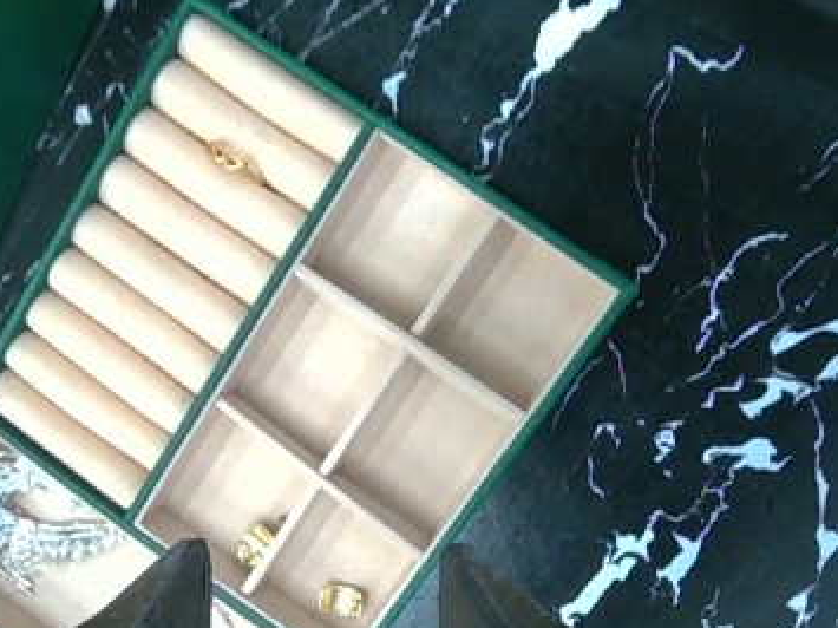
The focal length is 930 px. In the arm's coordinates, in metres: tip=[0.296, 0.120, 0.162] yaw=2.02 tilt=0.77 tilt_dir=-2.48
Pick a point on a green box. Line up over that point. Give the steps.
Green box: at (378, 371)
Going straight down, the gripper lands at: (421, 445)
Error right in the image ≈ -0.013 m
Error up in the image ≈ 0.023 m
Image right, in the arm's axes = (cos(yaw), sin(yaw)) = (cos(2.02), sin(2.02)) = (-0.434, 0.901)
Image up, in the arm's axes = (-sin(yaw), cos(yaw)) = (-0.901, -0.434)
Move = error right * image right + error up * image up = -0.013 * (-0.434, 0.901) + 0.023 * (-0.901, -0.434) = (-0.015, -0.022) m
New position = tip + move = (0.296, 0.120) + (-0.015, -0.022) = (0.281, 0.098) m
Length of the move = sqrt((-0.015)^2 + (-0.022)^2) = 0.027 m
Lined up already (within 0.02 m)? 0.027 >= 0.02, so no
